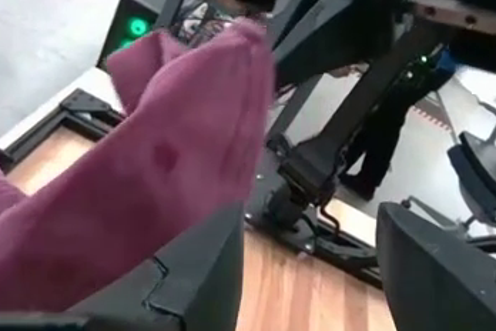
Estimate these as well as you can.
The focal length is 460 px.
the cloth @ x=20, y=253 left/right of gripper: Left.
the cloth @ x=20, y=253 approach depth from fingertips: 2.5 cm.
